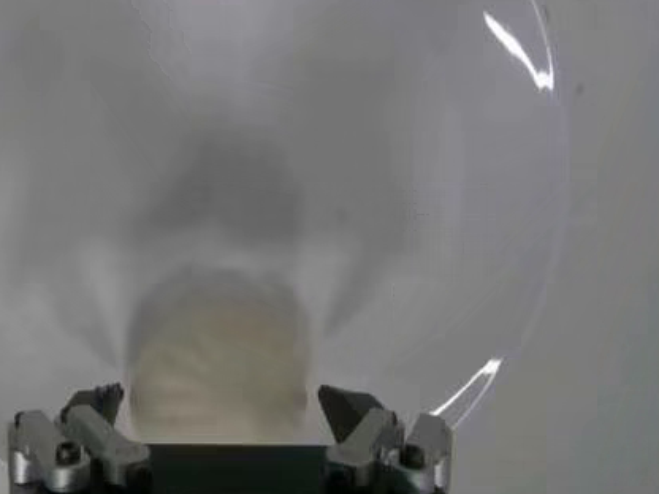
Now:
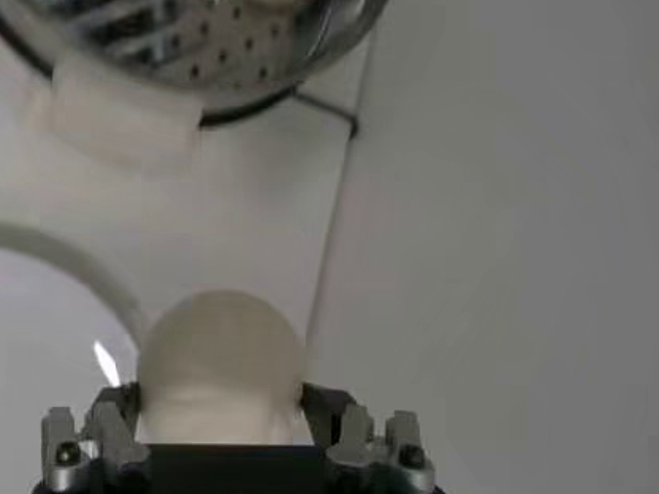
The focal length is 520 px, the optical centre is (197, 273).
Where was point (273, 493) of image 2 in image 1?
on the gripper
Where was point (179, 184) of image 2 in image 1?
out of view
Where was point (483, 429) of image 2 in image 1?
out of view
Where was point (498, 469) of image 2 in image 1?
out of view
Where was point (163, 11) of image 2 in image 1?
out of view
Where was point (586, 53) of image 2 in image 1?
out of view
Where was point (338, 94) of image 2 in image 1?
out of view
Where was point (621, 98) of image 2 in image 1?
out of view
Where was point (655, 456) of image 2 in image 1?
out of view
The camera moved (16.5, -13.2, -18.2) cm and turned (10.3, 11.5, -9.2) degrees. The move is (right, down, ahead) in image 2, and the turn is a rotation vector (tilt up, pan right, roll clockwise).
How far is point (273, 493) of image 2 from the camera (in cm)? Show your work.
Same point in image 1: it moves with the camera, so can't triangulate
Depth: about 14.3 cm
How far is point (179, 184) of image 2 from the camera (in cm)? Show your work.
Same point in image 1: out of view, so can't triangulate
Depth: about 50.7 cm
